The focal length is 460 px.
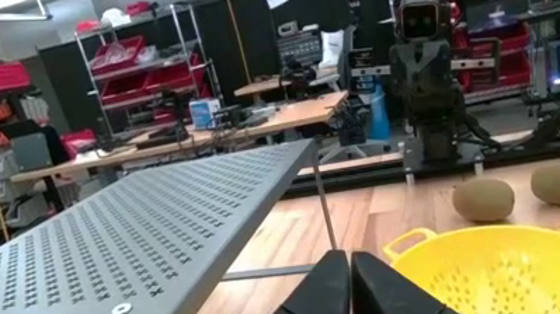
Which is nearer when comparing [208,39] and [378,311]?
[378,311]

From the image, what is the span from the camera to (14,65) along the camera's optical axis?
2.816 metres

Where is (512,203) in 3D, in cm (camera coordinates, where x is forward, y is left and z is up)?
(50.5, -26.9, -5.4)

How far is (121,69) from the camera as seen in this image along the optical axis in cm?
490.0

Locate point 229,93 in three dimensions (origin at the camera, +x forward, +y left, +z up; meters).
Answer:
(5.127, 0.544, 0.692)

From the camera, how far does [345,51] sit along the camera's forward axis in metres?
3.834

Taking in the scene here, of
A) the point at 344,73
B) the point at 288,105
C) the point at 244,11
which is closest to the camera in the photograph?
the point at 288,105

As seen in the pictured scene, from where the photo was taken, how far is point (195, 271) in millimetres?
228

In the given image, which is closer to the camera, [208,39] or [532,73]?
[532,73]

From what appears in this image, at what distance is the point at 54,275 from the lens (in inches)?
10.41

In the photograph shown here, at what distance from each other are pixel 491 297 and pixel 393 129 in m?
4.386

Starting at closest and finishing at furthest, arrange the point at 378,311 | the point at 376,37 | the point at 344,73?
the point at 378,311 < the point at 344,73 < the point at 376,37

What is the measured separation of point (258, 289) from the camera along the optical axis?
50.9 centimetres

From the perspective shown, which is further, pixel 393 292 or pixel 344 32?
pixel 344 32

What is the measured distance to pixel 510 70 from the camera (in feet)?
13.220

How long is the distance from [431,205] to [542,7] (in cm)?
372.7

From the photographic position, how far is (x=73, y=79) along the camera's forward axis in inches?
208.71

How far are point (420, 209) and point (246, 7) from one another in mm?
4680

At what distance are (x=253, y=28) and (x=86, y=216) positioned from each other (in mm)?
4789

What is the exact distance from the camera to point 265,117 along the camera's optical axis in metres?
2.247

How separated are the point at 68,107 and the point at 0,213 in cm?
318.8

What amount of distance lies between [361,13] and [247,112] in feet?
8.780

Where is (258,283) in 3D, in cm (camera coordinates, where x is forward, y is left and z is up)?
(52.4, 2.4, -14.9)
